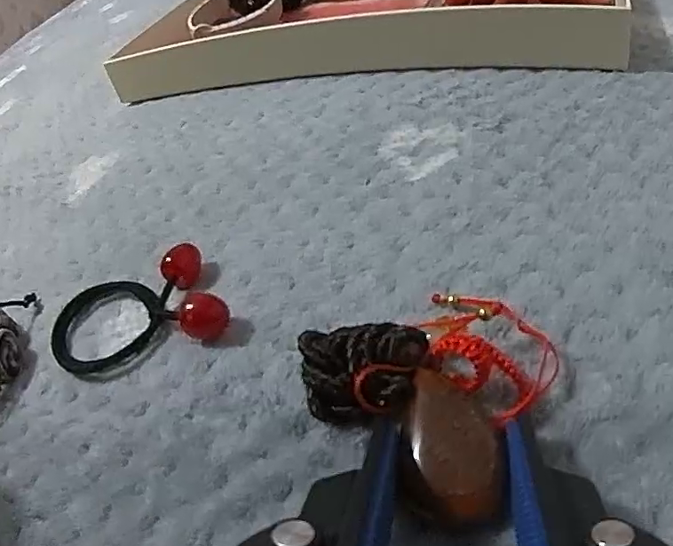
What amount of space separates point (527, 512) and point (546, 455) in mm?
41

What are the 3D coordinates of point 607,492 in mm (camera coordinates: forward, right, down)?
(104, 58, 49)

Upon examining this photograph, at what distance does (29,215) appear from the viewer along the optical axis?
29.2cm

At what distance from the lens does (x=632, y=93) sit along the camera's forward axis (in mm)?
214

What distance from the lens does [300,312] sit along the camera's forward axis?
17.4 cm

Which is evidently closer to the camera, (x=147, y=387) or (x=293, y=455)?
(x=293, y=455)

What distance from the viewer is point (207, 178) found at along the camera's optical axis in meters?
0.252

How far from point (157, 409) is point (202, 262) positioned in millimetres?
66

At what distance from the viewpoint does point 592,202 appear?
6.81 inches

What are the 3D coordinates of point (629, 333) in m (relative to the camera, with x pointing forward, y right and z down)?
(0.132, 0.078, 0.016)

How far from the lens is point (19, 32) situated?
5.147ft

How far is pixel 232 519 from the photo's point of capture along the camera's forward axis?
125mm

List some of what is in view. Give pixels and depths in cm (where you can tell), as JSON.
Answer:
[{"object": "amber pendant", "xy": [454, 460], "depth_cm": 10.8}, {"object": "cream tray", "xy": [375, 58], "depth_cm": 27.7}, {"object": "white band", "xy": [233, 3]}, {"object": "dark braided cord", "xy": [358, 367]}]

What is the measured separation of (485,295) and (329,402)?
5.8 centimetres

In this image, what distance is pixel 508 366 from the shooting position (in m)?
0.129

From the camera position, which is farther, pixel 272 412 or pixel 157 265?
pixel 157 265

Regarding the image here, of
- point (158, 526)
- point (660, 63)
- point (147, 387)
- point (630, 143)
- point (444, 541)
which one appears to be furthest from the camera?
point (660, 63)
